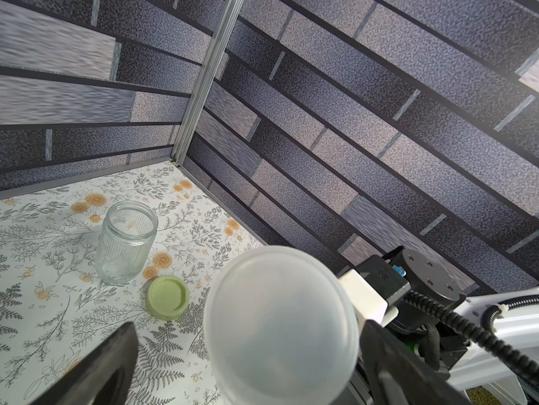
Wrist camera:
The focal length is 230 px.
Relative to the wide ribbed jar, is a leftward gripper move in the camera view a move away from or toward it?
Toward.
If this photo were rotated 90 degrees clockwise, would the pale green lid end up nearer the top or bottom?
Top.
If only the left half of the picture were blacked out, would the pale green lid be mostly blacked out too?
Yes.
From the camera's view, which way should the gripper move to reach the wide ribbed jar: right or left?
Left.
